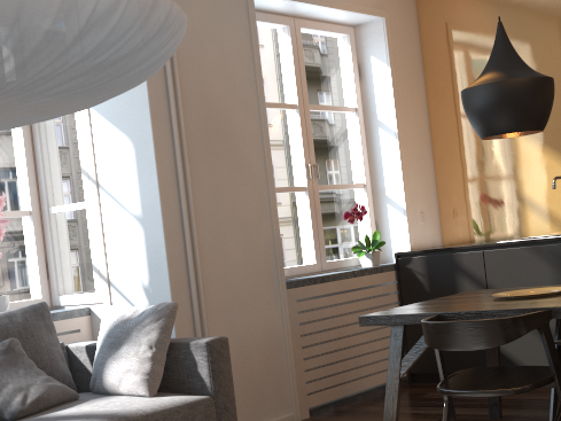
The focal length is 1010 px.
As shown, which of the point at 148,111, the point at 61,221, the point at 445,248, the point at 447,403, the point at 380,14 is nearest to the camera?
the point at 447,403

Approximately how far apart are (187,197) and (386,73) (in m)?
2.30

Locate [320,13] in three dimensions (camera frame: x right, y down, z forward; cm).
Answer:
(26, -127, 666)

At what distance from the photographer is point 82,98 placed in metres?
2.53

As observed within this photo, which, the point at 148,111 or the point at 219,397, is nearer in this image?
the point at 219,397

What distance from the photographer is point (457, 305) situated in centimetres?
453

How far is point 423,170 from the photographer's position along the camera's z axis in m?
7.29

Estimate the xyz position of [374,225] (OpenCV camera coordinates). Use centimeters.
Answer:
(66, 11, 714)

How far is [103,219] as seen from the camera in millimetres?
5421

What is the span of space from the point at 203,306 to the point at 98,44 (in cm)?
319

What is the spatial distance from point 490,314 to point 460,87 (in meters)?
3.38

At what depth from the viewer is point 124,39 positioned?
2.26 m

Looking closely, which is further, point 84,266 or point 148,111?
point 84,266

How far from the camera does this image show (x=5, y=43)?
2038 millimetres

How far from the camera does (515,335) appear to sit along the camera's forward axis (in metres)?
3.86

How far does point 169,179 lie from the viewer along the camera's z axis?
5220 millimetres

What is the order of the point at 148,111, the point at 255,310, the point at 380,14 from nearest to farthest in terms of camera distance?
the point at 148,111, the point at 255,310, the point at 380,14

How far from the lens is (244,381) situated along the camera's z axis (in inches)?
217

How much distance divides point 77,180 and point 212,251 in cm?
5372

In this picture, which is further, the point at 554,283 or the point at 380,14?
the point at 380,14

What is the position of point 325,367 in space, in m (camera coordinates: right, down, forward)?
(0.27, 0.95, 6.10)

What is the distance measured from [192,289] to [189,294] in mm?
35

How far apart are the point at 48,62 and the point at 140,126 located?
120 inches
